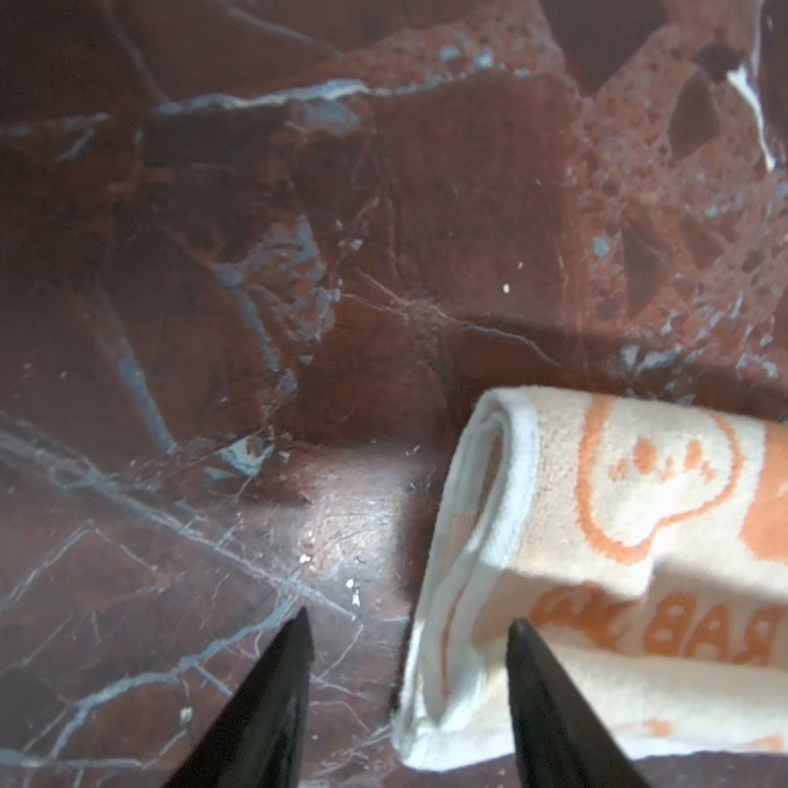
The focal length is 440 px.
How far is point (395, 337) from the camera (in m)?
0.112
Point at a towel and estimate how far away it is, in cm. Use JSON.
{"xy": [771, 586], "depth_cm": 12.6}
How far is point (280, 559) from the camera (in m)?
0.123
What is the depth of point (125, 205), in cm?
9.3
